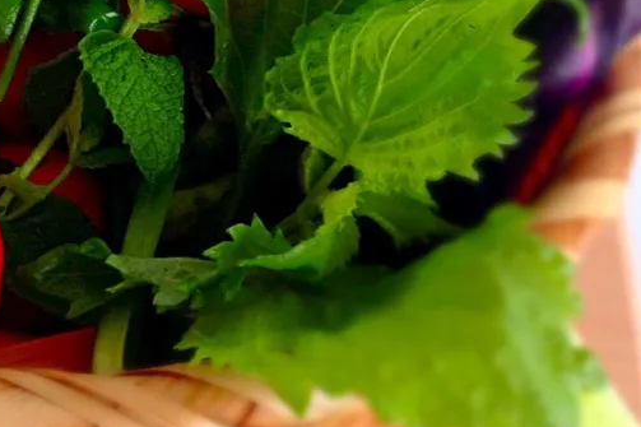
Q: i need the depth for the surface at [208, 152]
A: About 47.1 cm
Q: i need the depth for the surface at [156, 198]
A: About 45.2 cm
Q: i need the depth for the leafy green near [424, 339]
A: About 35.0 cm
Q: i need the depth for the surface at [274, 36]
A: About 45.2 cm
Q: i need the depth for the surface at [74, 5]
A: About 47.4 cm
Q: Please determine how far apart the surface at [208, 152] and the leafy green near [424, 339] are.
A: About 13.1 cm
